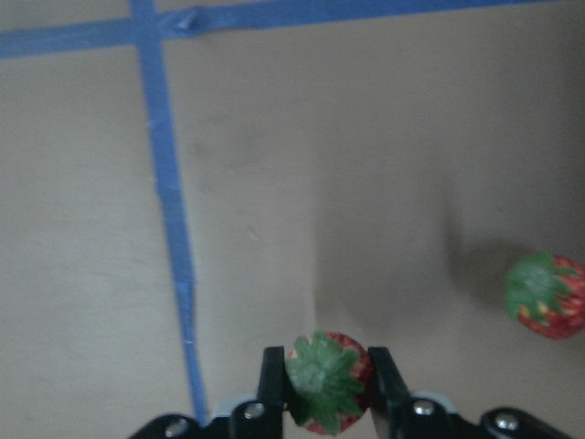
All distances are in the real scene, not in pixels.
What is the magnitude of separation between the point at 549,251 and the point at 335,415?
4.42 inches

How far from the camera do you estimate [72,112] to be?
0.170m

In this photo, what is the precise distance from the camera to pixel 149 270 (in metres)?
0.181

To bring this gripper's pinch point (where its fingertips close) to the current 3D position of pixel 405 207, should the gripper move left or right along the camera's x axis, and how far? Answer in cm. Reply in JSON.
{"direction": "right", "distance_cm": 3.3}

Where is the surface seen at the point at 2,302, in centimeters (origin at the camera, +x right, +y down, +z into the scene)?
(-12.8, 3.6, 18.6)

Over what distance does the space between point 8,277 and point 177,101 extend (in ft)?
0.352

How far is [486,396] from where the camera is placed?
0.185 m

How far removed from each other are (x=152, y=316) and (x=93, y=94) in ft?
0.312

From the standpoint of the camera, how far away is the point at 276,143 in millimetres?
170

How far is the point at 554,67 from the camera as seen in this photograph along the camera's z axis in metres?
0.161

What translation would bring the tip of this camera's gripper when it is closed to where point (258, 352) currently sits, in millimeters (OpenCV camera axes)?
(-28, 0, 25)

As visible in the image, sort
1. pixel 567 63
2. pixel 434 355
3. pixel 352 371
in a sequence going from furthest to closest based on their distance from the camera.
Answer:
pixel 434 355 > pixel 567 63 > pixel 352 371

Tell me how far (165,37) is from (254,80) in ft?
0.125

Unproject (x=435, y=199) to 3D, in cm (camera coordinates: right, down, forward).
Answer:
(5.7, -0.9, 17.1)

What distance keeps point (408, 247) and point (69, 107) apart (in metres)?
0.149

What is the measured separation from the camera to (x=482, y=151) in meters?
0.168

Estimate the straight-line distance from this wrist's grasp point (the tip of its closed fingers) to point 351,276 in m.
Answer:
0.040

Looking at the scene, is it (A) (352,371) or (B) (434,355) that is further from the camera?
(B) (434,355)

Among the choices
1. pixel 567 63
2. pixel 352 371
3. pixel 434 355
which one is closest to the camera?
pixel 352 371

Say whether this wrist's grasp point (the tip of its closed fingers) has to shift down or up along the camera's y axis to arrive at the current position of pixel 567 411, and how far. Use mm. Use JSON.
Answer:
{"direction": "down", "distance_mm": 26}

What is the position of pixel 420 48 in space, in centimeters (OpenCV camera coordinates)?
(4.8, -6.6, 16.2)

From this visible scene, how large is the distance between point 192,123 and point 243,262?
2.38 inches

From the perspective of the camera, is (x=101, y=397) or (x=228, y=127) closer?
(x=228, y=127)

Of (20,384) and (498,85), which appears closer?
(498,85)

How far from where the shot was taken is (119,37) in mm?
165

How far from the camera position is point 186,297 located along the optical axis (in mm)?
182

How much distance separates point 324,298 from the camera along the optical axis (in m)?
0.180
